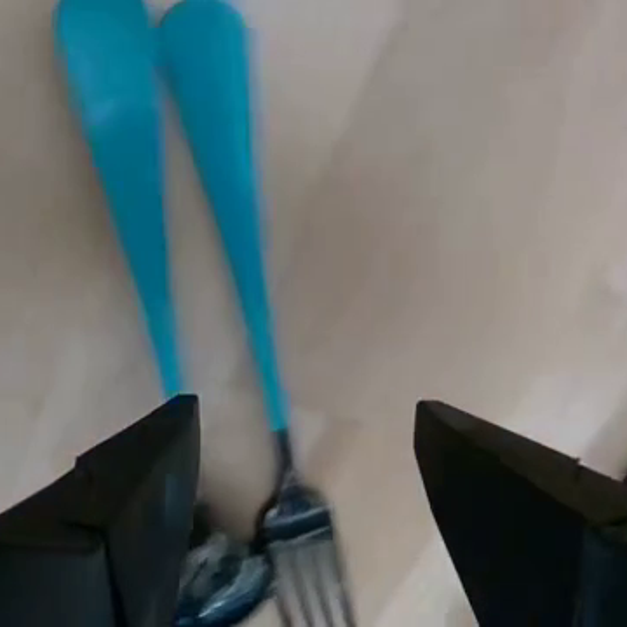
**Question:** Looking at this frame, how far are the fingertips from the blue-handled utensil at pixel [204, 35]? Measure in centimetres. Leave out the unit.
**Answer:** 8.5

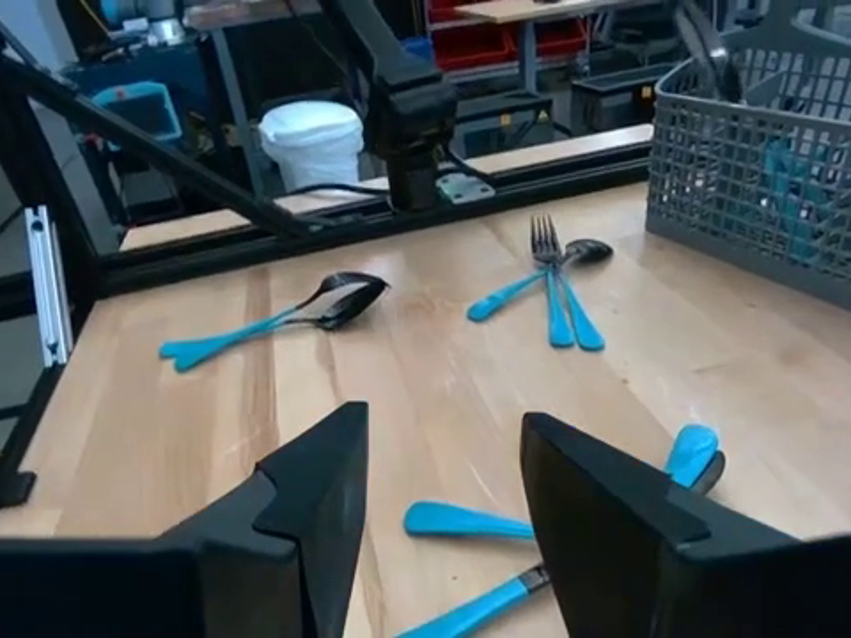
**Question:** Looking at this frame, how far are the fingertips from the light-blue handle at pixel [495, 300]? Measure in centimetres. Leave out the unit.
**Answer:** 38.0

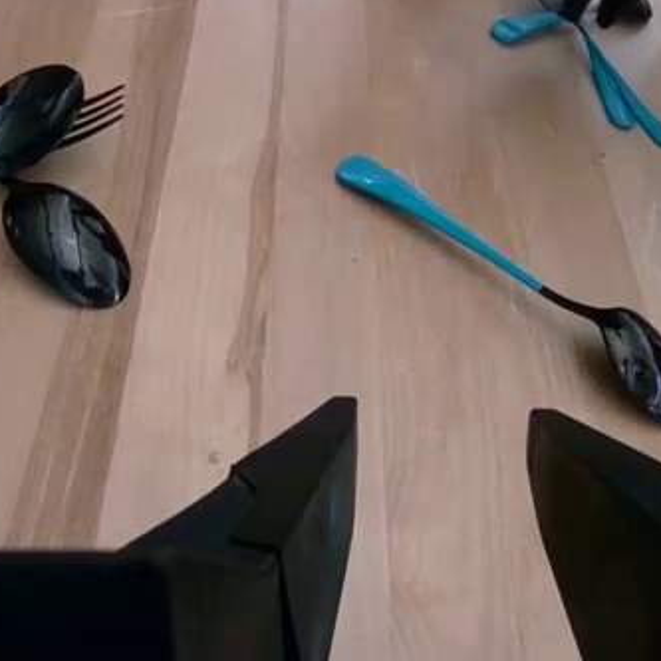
**Question:** Looking at this frame, how far are the fingertips from the spoon at pixel [646, 362]? Measure in centimetres. Leave out the unit.
**Answer:** 20.0

